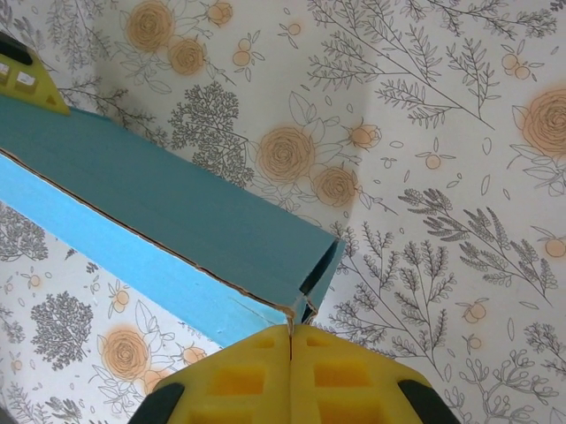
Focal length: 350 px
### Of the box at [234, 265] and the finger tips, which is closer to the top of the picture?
The box at [234, 265]

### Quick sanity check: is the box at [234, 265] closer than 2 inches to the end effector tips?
Yes

